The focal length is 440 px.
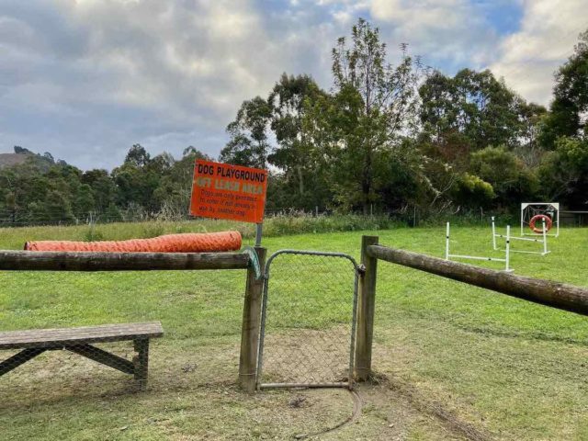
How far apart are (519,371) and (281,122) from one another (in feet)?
110

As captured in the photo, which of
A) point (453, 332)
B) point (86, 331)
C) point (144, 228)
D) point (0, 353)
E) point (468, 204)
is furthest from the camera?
point (468, 204)

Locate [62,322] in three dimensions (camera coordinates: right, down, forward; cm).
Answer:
(-265, 116, 504)

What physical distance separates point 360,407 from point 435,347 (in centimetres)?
157

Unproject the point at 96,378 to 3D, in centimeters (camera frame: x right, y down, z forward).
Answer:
(-156, 125, 349)

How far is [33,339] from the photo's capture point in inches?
119

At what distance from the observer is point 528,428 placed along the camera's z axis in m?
2.78

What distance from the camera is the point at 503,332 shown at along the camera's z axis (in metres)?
4.81

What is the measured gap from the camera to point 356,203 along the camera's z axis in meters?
21.7

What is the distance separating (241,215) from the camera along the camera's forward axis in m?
3.15

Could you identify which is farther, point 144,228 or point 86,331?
point 144,228

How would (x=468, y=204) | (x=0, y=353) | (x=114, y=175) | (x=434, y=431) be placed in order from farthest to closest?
1. (x=114, y=175)
2. (x=468, y=204)
3. (x=0, y=353)
4. (x=434, y=431)

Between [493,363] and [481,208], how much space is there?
70.7 feet

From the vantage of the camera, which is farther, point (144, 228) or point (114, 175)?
point (114, 175)

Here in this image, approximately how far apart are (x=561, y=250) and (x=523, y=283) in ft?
34.6

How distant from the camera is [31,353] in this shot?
310 cm

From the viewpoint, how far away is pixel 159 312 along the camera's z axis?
5453 mm

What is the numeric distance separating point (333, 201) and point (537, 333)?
68.0 feet

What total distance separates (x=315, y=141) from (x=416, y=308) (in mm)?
17155

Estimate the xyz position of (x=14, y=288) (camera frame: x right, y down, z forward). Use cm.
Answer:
(-433, 105, 684)

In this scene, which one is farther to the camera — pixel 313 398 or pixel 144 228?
pixel 144 228

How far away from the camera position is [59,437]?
2533mm

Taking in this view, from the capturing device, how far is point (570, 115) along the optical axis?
25.2 metres
